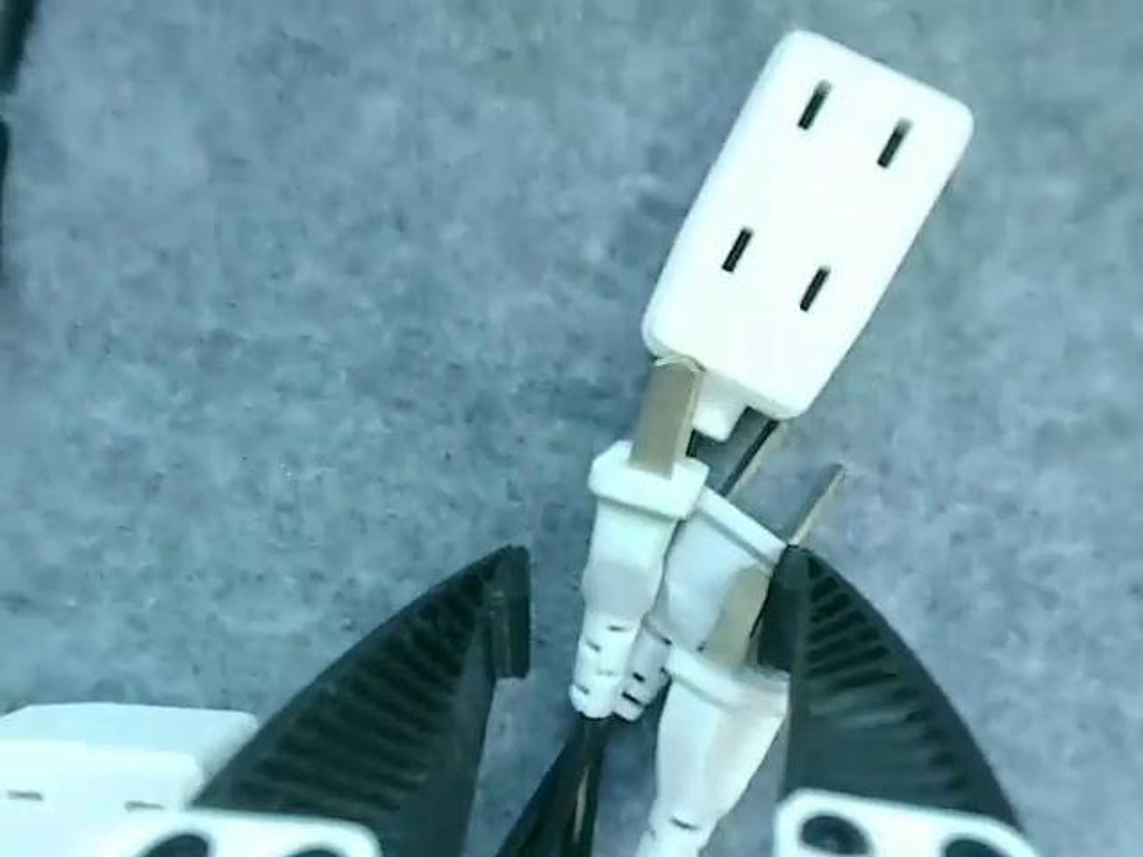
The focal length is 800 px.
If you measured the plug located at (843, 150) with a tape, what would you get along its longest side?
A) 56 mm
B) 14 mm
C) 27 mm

A

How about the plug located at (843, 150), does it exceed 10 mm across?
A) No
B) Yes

B

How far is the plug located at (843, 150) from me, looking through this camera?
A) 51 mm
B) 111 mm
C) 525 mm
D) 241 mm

B

